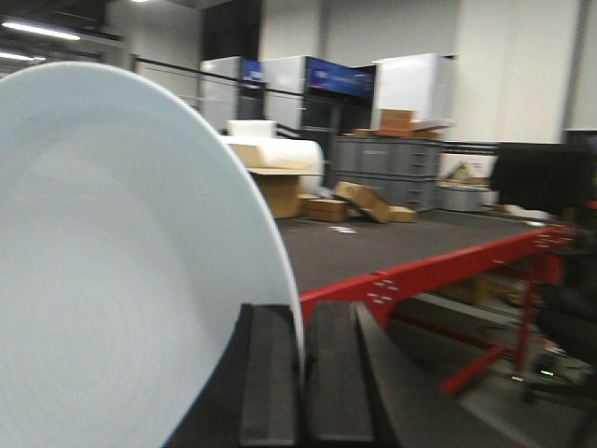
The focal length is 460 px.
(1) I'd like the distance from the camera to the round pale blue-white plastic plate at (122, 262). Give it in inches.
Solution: The depth is 6.6 in.
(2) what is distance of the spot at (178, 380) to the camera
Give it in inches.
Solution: 6.1 in or so.
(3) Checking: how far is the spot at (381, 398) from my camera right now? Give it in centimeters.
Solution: Its depth is about 7.9 cm.
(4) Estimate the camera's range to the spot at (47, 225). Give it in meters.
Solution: Approximately 0.178 m.
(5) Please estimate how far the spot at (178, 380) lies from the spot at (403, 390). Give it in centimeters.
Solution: About 9.8 cm, straight-line.
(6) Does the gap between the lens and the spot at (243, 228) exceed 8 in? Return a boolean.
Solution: false
